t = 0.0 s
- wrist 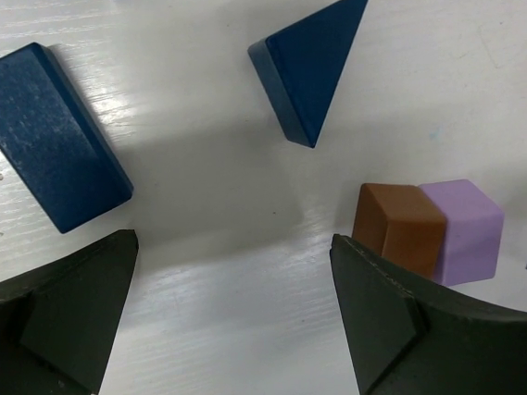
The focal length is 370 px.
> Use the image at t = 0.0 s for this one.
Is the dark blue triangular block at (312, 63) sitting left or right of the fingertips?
right
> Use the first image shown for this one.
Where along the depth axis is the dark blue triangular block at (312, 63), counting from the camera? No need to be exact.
5 in
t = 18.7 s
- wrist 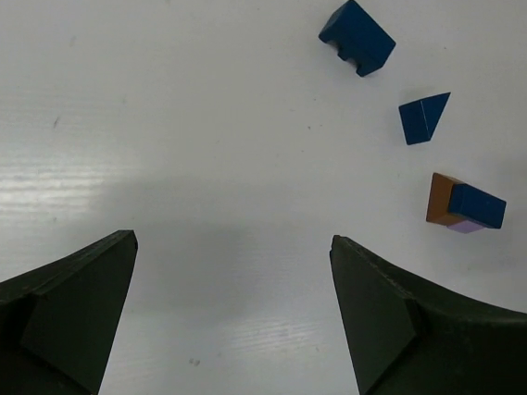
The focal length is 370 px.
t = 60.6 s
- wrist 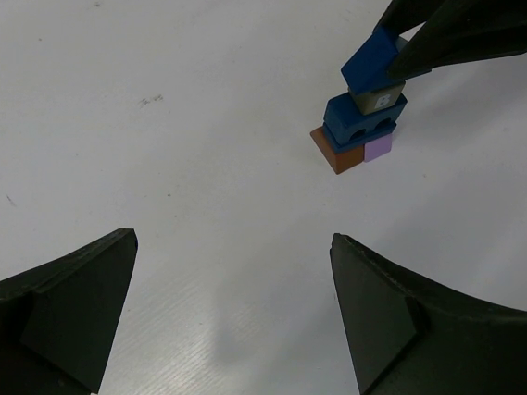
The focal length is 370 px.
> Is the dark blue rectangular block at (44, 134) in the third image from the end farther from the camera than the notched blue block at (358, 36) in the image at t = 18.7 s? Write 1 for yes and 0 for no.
0
